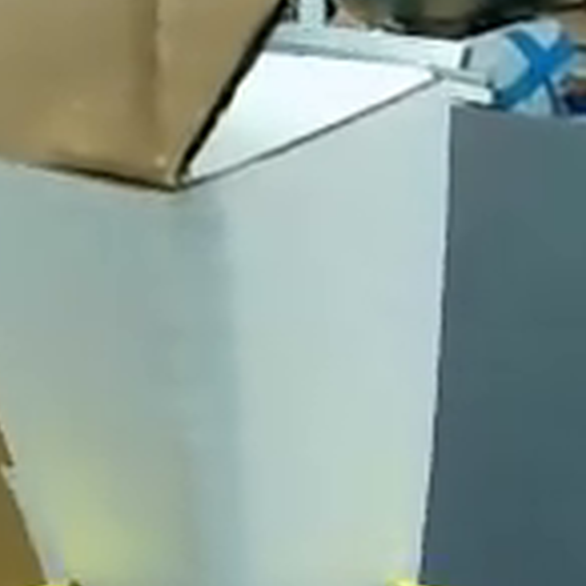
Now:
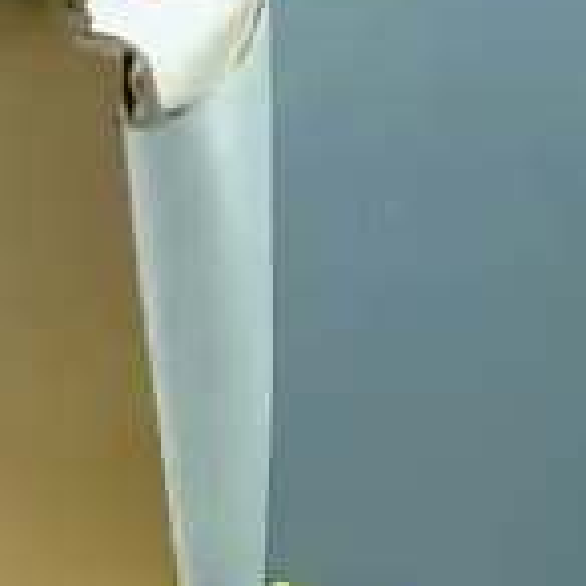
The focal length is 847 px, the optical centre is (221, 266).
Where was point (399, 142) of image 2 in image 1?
[558, 282]
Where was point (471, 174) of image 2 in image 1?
out of view
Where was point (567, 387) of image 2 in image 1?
out of view
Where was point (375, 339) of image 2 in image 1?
[548, 433]
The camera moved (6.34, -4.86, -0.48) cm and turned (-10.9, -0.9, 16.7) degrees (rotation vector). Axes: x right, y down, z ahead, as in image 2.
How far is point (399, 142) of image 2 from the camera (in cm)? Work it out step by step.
Same point in image 1: (558, 282)
Lens distortion: too large to triangulate
Depth by eye ~ 33.4 cm
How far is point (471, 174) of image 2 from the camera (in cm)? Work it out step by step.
Same point in image 1: out of view, so can't triangulate
Depth by eye ~ 30.0 cm
